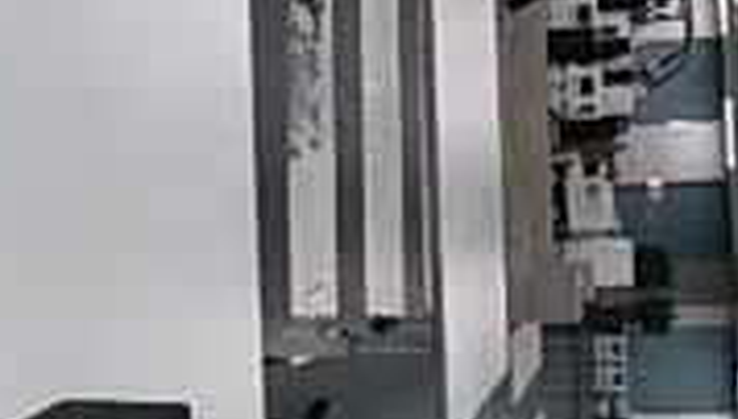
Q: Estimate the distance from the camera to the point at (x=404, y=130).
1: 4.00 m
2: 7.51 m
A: 1
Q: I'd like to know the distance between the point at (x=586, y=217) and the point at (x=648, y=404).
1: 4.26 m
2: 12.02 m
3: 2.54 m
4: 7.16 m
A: 1
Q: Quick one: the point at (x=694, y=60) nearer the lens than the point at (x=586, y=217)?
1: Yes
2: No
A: 2
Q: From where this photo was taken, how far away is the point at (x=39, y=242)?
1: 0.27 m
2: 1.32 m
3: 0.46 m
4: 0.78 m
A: 3
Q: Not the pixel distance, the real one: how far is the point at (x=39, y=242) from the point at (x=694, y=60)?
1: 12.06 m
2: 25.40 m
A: 1
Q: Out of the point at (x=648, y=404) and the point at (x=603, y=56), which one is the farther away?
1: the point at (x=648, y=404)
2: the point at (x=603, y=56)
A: 1
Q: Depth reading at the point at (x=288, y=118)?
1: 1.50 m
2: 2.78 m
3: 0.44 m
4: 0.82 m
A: 2
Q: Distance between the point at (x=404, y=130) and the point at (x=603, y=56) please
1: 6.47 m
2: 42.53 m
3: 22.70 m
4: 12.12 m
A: 1
